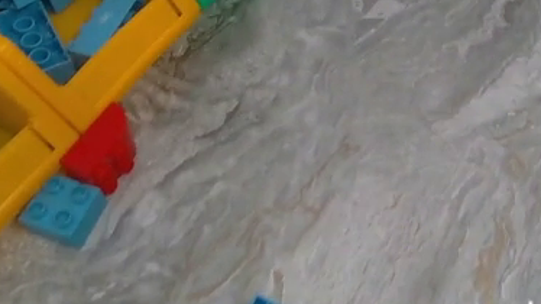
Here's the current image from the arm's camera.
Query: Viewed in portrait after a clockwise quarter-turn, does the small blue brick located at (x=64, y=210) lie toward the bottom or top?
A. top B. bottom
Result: A. top
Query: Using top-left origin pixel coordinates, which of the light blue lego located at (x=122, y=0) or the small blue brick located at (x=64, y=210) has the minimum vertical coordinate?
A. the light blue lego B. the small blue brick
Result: A. the light blue lego
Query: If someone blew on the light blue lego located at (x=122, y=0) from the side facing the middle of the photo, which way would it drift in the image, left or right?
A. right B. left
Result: B. left
